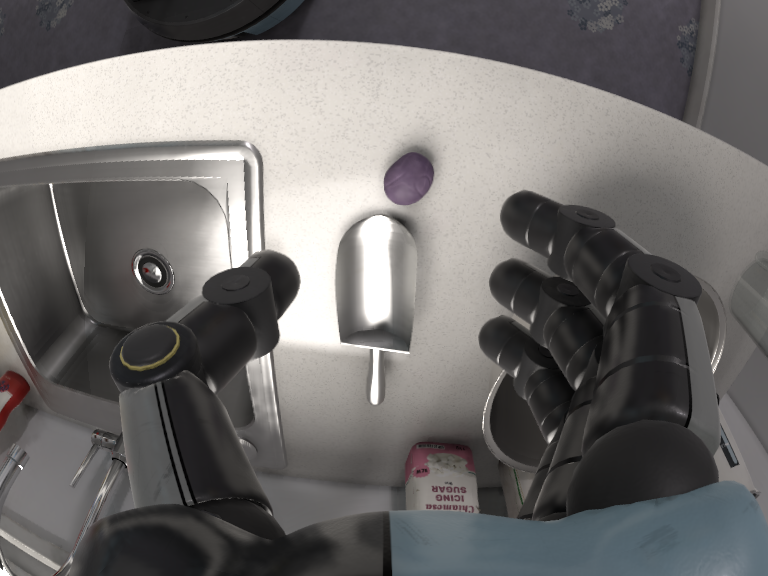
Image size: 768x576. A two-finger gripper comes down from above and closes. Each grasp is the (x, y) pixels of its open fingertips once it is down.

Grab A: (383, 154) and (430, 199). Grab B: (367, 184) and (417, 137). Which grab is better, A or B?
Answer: A

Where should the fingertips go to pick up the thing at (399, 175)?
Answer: [[370, 183], [445, 171]]

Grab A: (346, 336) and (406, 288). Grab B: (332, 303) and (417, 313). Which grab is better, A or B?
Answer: B

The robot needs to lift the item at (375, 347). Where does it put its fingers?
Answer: [[331, 312], [419, 315]]

